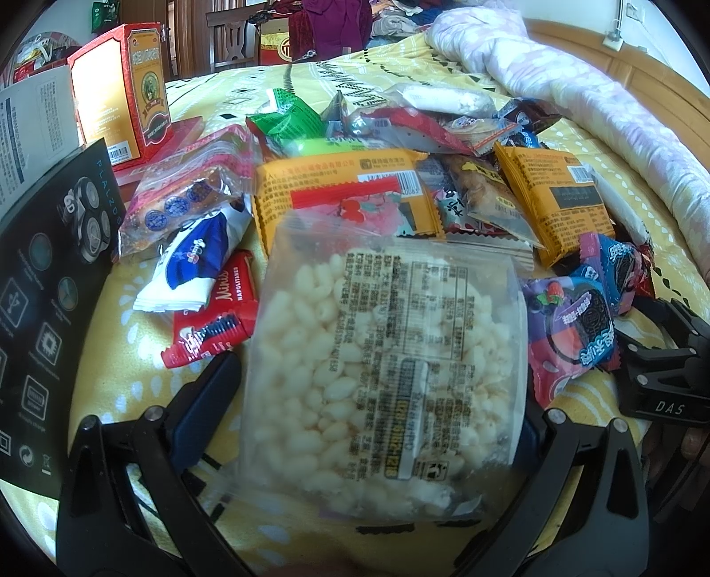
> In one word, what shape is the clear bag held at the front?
Rectangular
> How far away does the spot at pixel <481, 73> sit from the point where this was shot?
61.4 centimetres
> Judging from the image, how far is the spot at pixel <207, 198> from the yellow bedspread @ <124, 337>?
7.5 centimetres
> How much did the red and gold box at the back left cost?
Can't tell from the photo
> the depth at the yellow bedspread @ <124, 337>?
9.0 centimetres
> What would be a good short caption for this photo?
Gripper among packaged snacks on a bed
